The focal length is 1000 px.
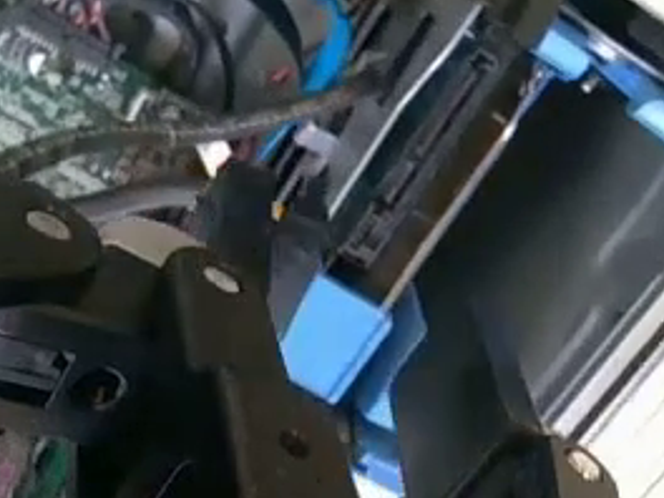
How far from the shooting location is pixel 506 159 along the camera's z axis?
1.109 ft

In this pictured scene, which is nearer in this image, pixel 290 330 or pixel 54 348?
pixel 54 348

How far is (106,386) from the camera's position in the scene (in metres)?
0.108

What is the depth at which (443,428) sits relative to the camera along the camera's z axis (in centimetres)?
14.2

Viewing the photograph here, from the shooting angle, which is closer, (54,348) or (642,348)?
(54,348)

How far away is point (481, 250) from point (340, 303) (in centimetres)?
10.5

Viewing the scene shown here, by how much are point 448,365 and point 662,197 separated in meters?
0.114

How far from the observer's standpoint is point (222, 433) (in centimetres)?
9.0

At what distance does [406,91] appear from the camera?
22.1cm

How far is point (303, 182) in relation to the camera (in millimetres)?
264

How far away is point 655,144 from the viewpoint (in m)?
0.258

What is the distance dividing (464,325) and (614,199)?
12.5 centimetres

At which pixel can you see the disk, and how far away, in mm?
(431, 182), 222 mm

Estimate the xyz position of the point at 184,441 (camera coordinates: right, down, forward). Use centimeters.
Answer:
(-1.5, 1.9, 9.7)

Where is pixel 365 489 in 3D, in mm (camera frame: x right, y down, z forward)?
(8, 60, 246)

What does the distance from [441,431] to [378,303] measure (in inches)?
3.53

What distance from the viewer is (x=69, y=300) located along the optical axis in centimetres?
10.5
